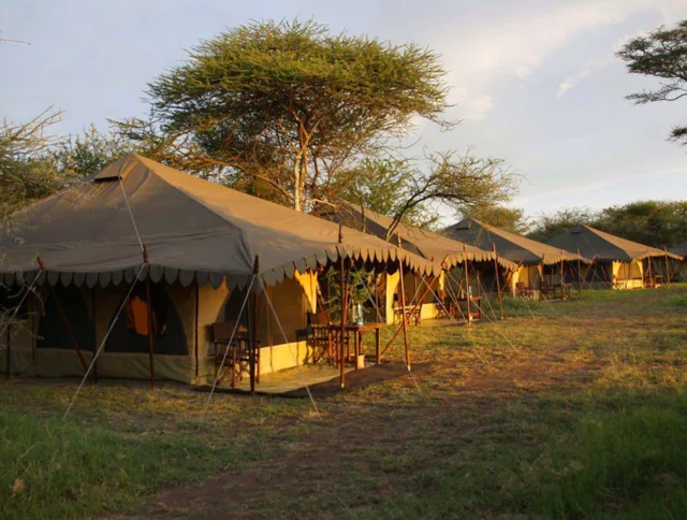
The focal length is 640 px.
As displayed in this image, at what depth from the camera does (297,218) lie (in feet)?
36.0

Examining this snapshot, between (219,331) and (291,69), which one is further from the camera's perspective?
(291,69)

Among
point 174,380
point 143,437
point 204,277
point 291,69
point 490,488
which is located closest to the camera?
point 490,488

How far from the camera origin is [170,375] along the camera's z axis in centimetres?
878

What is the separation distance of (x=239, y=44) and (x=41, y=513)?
1379 cm

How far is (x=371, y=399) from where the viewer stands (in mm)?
7625

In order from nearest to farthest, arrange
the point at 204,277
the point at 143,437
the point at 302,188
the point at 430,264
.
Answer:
the point at 143,437 < the point at 204,277 < the point at 430,264 < the point at 302,188

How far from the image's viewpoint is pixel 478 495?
13.3 feet

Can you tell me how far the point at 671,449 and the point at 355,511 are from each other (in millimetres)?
2023

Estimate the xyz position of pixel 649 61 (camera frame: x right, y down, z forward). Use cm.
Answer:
(902, -583, 1877)

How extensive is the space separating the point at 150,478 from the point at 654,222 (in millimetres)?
51339

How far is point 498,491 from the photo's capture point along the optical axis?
403cm

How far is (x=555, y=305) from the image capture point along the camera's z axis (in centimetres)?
2366

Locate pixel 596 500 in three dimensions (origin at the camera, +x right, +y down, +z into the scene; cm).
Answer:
(143, 136, 361)

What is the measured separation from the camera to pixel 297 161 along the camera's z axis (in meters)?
16.7

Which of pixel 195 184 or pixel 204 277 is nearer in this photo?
pixel 204 277

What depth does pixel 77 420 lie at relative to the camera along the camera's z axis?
641cm

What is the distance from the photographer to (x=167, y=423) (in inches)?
251

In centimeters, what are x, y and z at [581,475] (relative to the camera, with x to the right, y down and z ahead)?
(144, 130, 386)

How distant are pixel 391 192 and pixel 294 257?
12382 millimetres

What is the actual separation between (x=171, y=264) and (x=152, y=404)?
1.63 meters

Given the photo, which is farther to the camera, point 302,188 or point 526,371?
point 302,188

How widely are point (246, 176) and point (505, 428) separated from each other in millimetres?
13478
